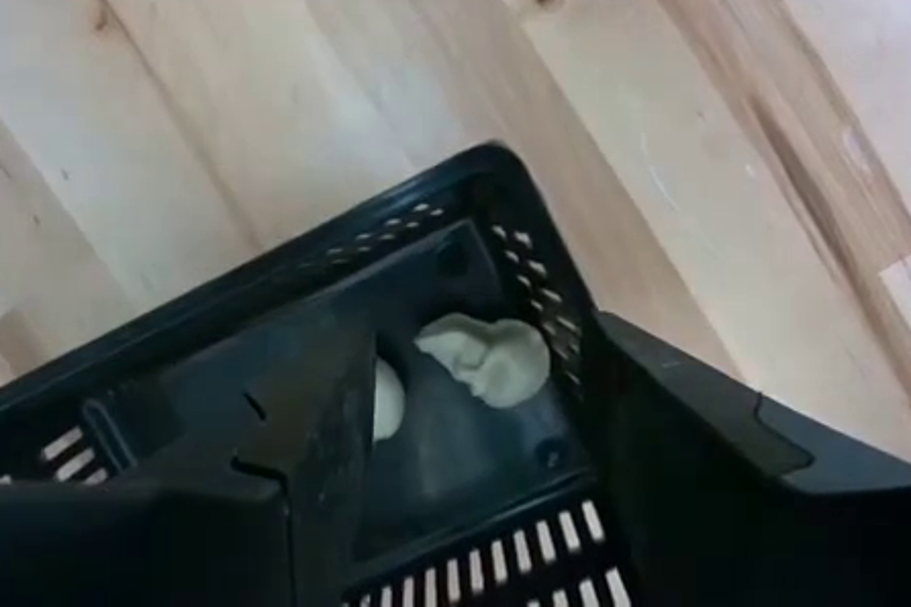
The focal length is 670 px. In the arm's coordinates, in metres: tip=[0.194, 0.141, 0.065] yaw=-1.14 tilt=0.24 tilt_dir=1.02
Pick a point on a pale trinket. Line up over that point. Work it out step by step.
Pale trinket: at (487, 362)
Going straight down, the gripper lands at: (506, 270)
Gap right in the picture ≈ -0.004 m
Gap up in the picture ≈ -0.023 m
Picture right, in the arm's axes = (cos(yaw), sin(yaw)) = (cos(-1.14), sin(-1.14)) = (0.418, -0.909)
Picture up, in the arm's axes = (-sin(yaw), cos(yaw)) = (0.909, 0.418)
Move = gap right × picture right + gap up × picture up = -0.004 × (0.418, -0.909) + (-0.023) × (0.909, 0.418) = (-0.023, -0.006) m
Target = tip + move = (0.194, 0.141) + (-0.023, -0.006) = (0.171, 0.135) m
Distance to move = √((-0.023)² + (-0.006)²) = 0.024 m
Already lined up (within 0.02 m)? 0.024 ≥ 0.02, so no
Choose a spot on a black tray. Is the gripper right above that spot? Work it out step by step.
Black tray: at (254, 283)
Going straight down, the gripper lands at: (506, 270)
Gap right in the picture ≈ -0.048 m
Gap up in the picture ≈ 0.006 m
Picture right, in the arm's axes = (cos(yaw), sin(yaw)) = (cos(-1.14), sin(-1.14)) = (0.418, -0.909)
Picture up, in the arm's axes = (-sin(yaw), cos(yaw)) = (0.909, 0.418)
Move = gap right × picture right + gap up × picture up = -0.048 × (0.418, -0.909) + 0.006 × (0.909, 0.418) = (-0.015, 0.046) m
Target = tip + move = (0.194, 0.141) + (-0.015, 0.046) = (0.179, 0.187) m
Distance to move = √((-0.015)² + 0.046²) = 0.048 m
Lined up (within 0.02 m)? 0.048 ≥ 0.02, so no
